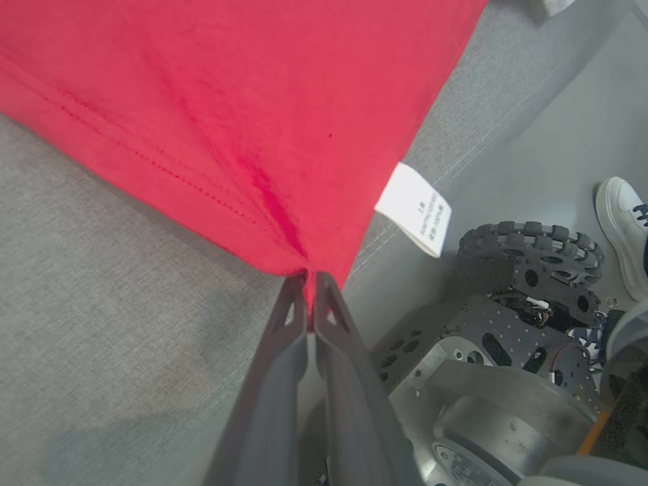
what is distance of pixel [306, 34] to the camera
a: 6.3 cm
b: 4.1 cm
c: 9.9 cm
d: 15.5 cm
Answer:
d: 15.5 cm
Is the gap between the camera and pixel [234, 129] smaller than 20 cm?
a: No
b: Yes
Answer:
b: Yes
Let me know the depth of pixel [479, 113].
a: 5.3 cm
b: 14.2 cm
c: 23.4 cm
d: 8.7 cm
Answer:
c: 23.4 cm
So how far away from us is pixel [40, 356] in this picture?
a: 12.2 cm
b: 36.4 cm
c: 21.0 cm
d: 63.1 cm
Answer:
a: 12.2 cm
